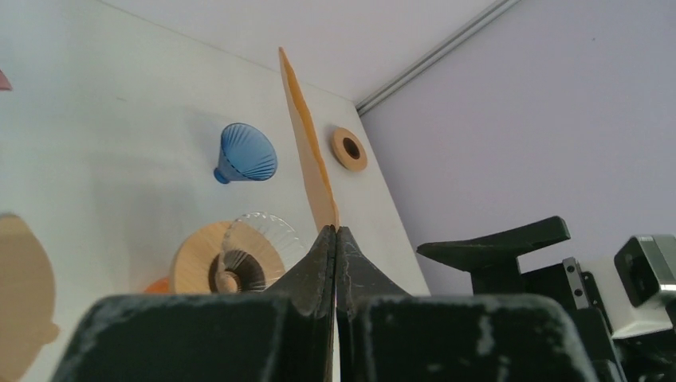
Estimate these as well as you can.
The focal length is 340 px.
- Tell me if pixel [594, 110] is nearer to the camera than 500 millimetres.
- Nope
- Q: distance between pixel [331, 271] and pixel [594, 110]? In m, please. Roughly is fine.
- 0.84 metres
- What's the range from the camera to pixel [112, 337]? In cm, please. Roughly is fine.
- 3 centimetres
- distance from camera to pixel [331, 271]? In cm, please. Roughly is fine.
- 10 centimetres
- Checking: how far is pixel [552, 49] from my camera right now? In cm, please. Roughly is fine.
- 76 centimetres
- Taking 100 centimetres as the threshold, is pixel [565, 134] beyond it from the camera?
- Nope
